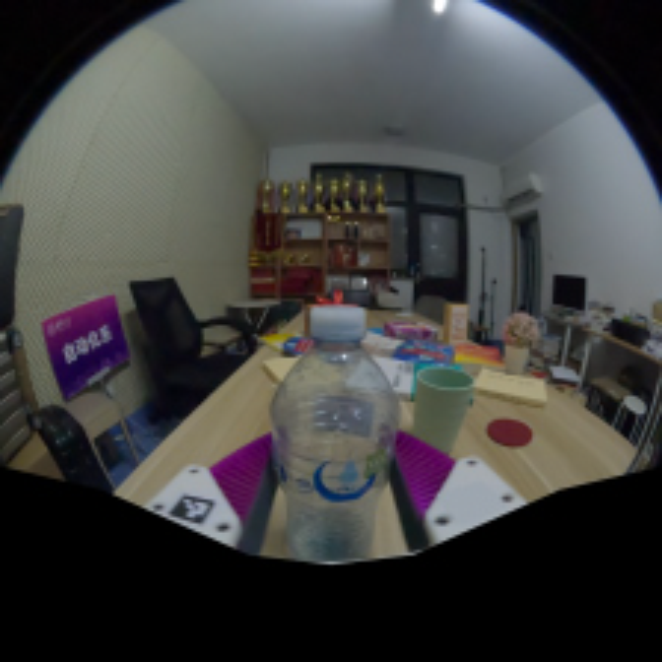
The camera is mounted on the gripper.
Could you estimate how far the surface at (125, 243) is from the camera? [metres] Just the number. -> 1.13
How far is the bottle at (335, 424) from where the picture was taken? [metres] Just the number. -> 0.10
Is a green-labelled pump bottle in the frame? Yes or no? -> No.
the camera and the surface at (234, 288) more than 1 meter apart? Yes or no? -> Yes.
